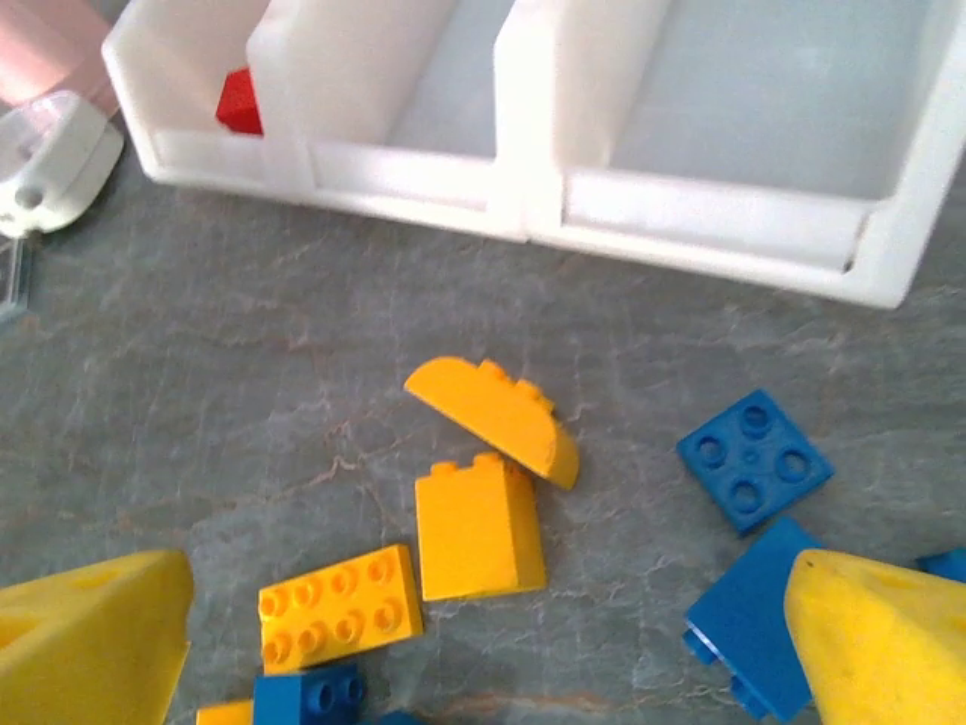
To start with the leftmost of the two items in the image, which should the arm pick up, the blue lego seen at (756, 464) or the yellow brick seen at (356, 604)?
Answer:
The yellow brick.
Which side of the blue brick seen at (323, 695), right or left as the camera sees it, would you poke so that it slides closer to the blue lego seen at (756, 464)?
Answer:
Left.
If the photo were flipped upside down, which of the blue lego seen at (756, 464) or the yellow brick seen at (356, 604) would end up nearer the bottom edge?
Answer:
The blue lego.
